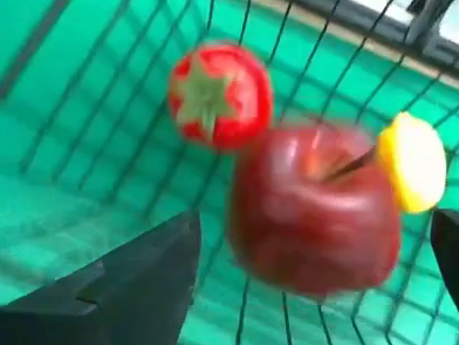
**Question:** If columns are counted from the image's right edge, is the red tomato at (218,94)'s column number minus the dark red apple at (313,211)'s negative or positive?
Options: negative | positive
**Answer:** positive

**Question:** If the wrist camera were remounted upside down, on which side of the red tomato at (218,94) would the gripper show up in its photos, left or right?
Options: right | left
**Answer:** left

